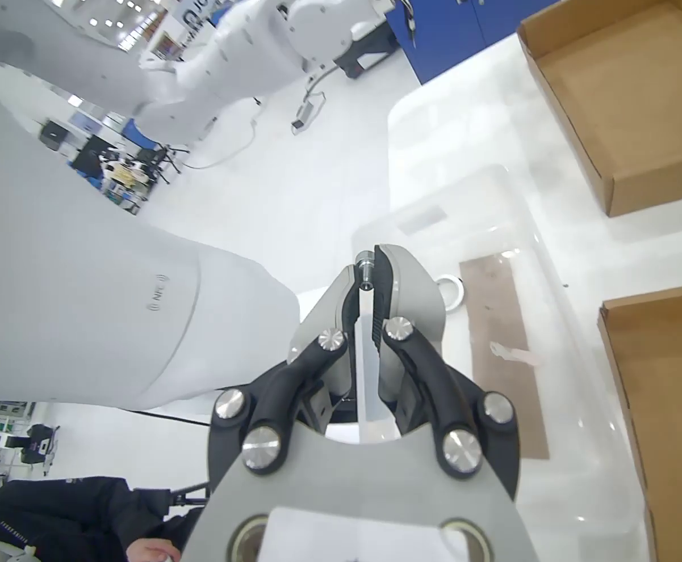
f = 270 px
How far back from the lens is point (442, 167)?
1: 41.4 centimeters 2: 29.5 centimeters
1: 41.4 centimeters
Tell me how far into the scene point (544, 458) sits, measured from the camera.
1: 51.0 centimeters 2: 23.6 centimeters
2: 23.6 centimeters
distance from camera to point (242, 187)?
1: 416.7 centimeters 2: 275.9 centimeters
2: 275.9 centimeters
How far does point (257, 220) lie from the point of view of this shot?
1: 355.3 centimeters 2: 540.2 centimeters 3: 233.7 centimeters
3: 233.7 centimeters
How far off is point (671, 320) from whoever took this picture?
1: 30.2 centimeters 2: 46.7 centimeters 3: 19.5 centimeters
3: 19.5 centimeters
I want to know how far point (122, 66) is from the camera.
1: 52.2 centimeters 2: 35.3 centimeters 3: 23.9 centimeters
2: 35.3 centimeters
